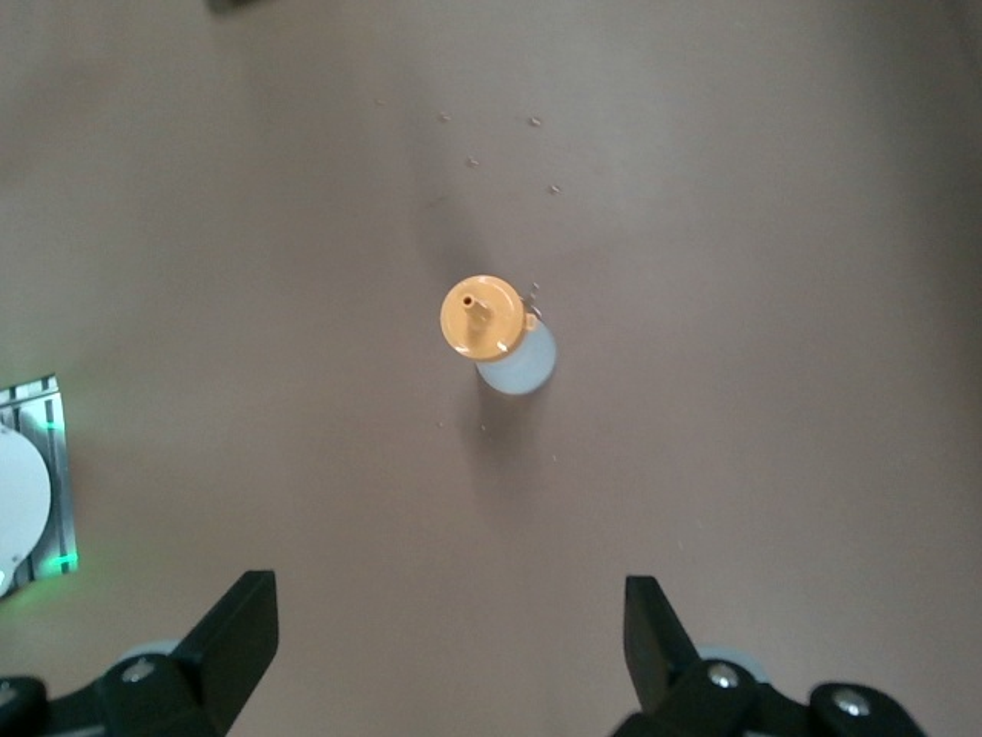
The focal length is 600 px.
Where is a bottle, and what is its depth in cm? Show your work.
Position in the image: (488, 326)
Edges: (473, 359), (525, 309)
Size in the image = √((525 - 473)² + (359 - 309)²) = 72 px
Actual size ≈ 4.4 cm
Depth = focal length · actual size / size in the image = 600 · 4.4 / 72 = 36.7 cm
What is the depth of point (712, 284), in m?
0.50
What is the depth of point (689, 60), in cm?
52.8
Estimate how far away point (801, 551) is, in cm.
46.5
